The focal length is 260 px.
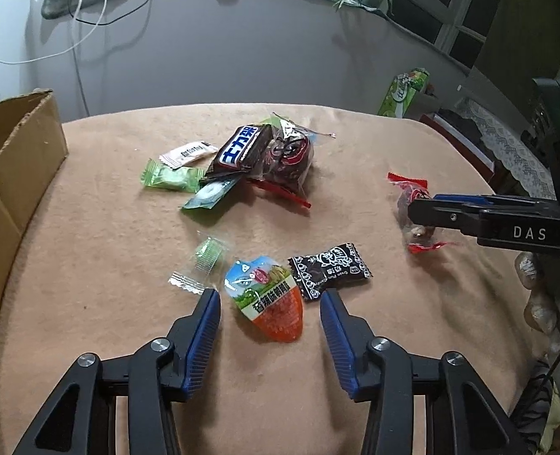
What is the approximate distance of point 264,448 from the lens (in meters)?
0.085

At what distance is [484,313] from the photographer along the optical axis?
16.4cm

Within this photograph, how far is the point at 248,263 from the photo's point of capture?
13.2cm

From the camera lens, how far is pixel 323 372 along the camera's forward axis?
0.383 feet

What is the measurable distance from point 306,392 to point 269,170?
0.451ft

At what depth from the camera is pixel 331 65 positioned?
0.659 metres

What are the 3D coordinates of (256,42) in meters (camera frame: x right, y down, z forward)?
(-0.055, -0.473, 0.541)

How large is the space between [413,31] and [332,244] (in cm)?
204.0

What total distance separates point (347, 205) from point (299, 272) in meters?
0.082

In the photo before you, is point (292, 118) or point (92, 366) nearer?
point (92, 366)

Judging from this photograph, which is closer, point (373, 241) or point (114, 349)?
point (114, 349)

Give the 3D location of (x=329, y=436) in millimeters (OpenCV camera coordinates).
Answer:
(25, 101, 94)

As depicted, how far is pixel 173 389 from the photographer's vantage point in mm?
61

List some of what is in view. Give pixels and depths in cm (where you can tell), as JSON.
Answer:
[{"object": "green carton", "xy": [403, 91], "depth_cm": 74.3}, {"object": "blue chocolate bar", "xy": [243, 145], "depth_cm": 18.4}, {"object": "tan-clothed table", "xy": [108, 285], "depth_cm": 11.7}, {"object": "black candy packet", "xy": [328, 270], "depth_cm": 14.9}, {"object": "small clear green candy", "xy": [207, 251]}, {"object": "orange jelly cup", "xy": [276, 314], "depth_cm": 11.9}]

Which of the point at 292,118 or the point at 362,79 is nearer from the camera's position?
the point at 292,118

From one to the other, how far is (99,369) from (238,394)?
0.214ft

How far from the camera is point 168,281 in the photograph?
0.423 ft

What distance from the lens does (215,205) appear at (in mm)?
172
